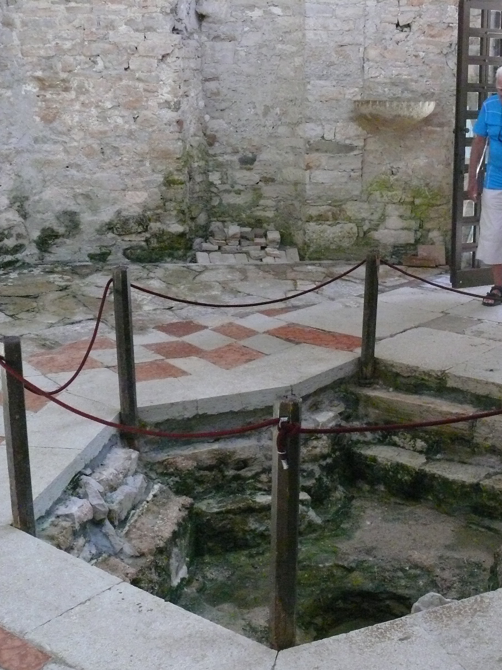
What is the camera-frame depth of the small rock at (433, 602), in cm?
297.4
